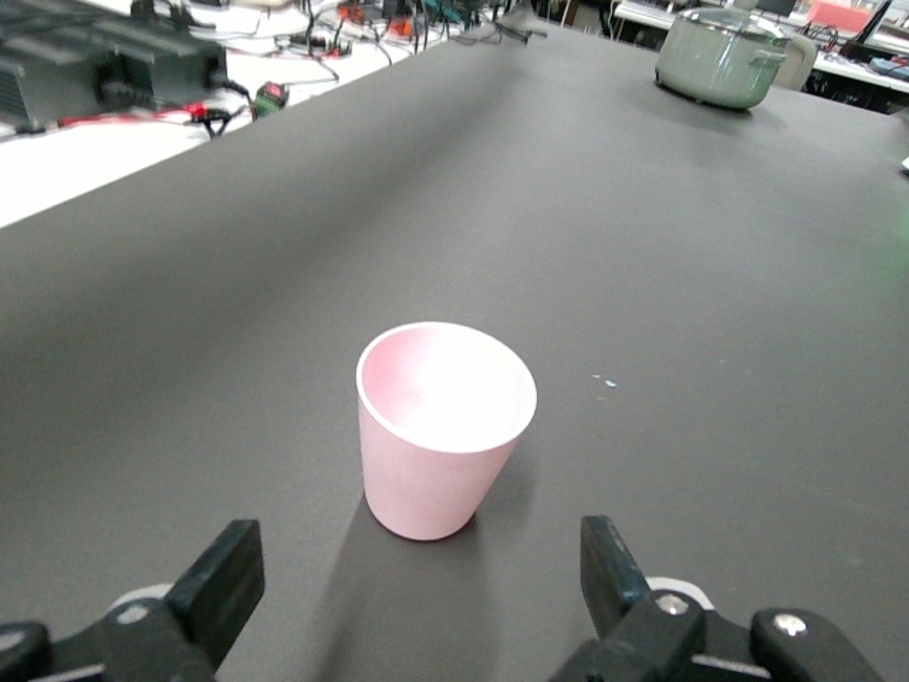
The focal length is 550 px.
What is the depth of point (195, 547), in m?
0.238
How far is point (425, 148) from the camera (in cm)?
64.8
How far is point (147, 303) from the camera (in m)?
0.352
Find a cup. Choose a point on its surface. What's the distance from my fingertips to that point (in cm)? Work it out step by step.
Where the fingertips would meet: pixel (424, 555), depth ≈ 16.4 cm
Cup: pixel (443, 428), depth ≈ 27.9 cm
Forward = object depth - fingertip depth = 27.9 - 16.4 = 11.5 cm
Right of the fingertips ≈ 0.3 cm
Down from the fingertips ≈ -2.1 cm
Straight-line distance = sqrt(forward^2 + right^2 + down^2) = sqrt(11.5^2 + 0.3^2 + (-2.1)^2) = 11.7 cm
